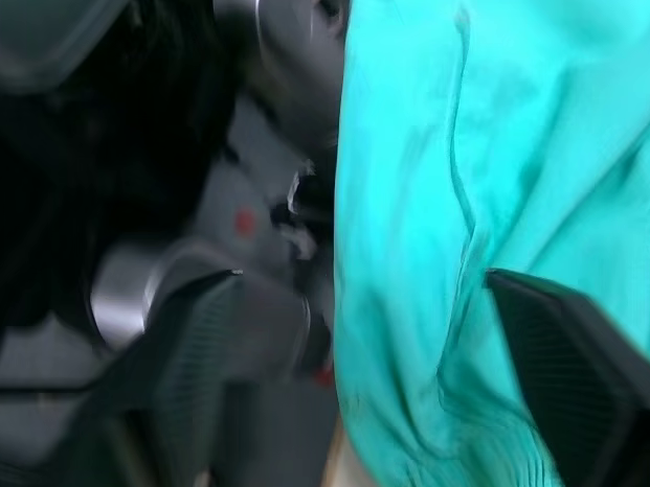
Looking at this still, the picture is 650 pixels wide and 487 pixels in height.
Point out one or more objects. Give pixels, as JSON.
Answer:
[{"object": "waistband", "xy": [505, 457]}]

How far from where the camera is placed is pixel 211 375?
0.280 feet

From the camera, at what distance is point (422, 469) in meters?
0.11

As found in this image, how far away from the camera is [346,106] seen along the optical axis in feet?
0.45

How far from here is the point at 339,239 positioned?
0.405 feet

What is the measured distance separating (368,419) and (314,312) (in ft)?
1.03

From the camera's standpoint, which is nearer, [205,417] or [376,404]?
[205,417]

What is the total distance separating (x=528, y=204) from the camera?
0.12 m

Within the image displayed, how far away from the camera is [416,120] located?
0.432ft

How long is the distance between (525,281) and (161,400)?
0.08 m

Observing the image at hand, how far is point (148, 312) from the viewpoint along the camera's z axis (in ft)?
0.81

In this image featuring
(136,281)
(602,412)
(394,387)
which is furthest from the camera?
(136,281)

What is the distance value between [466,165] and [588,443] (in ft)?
0.27

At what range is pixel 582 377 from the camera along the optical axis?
0.07 m

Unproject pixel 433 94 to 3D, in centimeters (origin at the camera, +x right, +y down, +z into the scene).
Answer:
(3.5, -4.8, 13.4)

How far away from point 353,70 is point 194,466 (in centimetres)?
12.3

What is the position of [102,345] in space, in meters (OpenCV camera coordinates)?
(-0.142, 0.065, 0.262)

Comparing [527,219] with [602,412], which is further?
[527,219]
